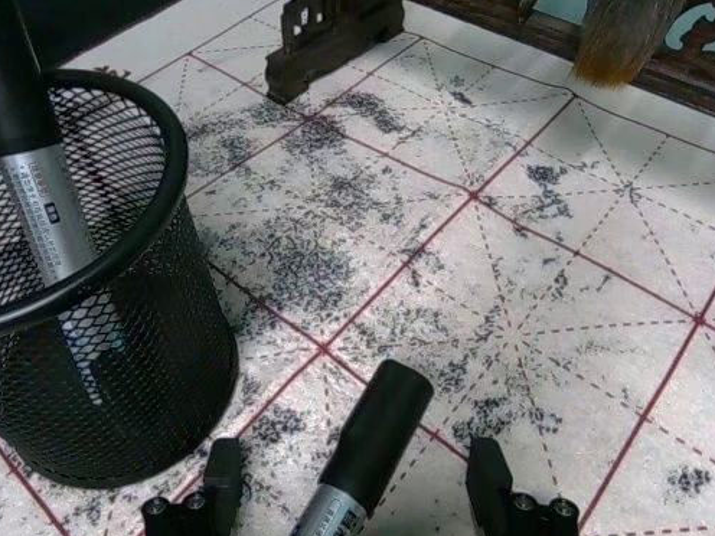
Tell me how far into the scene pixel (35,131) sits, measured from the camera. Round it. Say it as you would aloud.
Fourteen centimetres.
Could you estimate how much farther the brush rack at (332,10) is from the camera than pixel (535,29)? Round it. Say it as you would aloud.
Six centimetres.
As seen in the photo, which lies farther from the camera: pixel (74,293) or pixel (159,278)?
Pixel (159,278).
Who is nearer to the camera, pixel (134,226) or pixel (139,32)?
Pixel (134,226).
